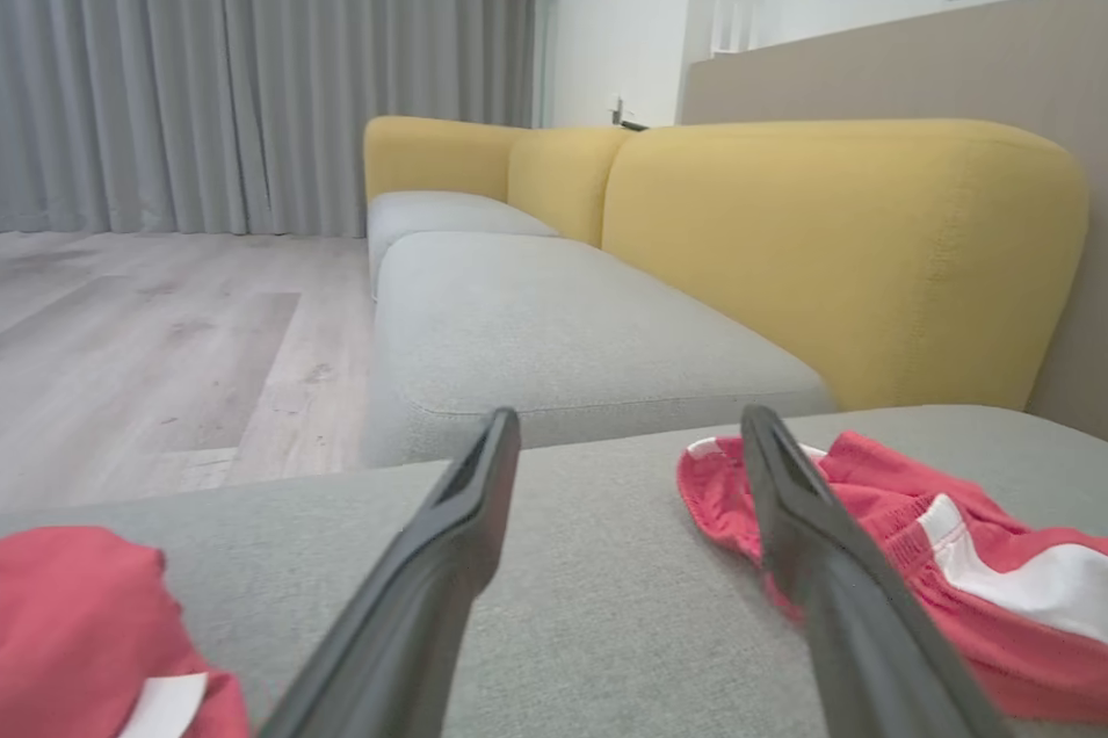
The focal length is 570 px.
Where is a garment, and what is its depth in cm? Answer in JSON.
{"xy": [1107, 635], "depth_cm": 20.5}
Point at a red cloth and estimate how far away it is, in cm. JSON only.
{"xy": [35, 620], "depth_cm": 16.7}
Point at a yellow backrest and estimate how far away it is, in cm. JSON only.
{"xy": [875, 237], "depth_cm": 75.5}
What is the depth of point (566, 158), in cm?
183.7
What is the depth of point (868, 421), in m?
0.534
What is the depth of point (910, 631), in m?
0.064
